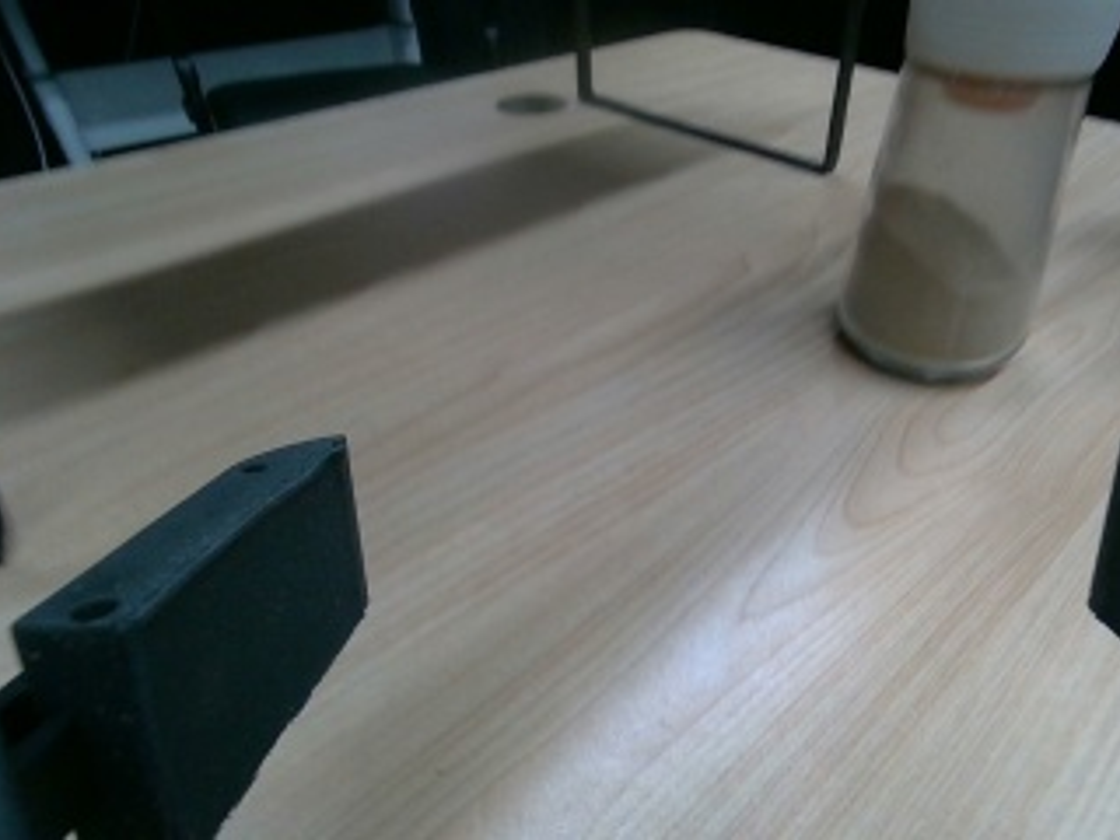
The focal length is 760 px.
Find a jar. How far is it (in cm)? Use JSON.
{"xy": [974, 211], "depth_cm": 32.8}
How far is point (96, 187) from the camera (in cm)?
54.5
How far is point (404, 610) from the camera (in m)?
0.261
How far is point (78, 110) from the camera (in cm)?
138.9
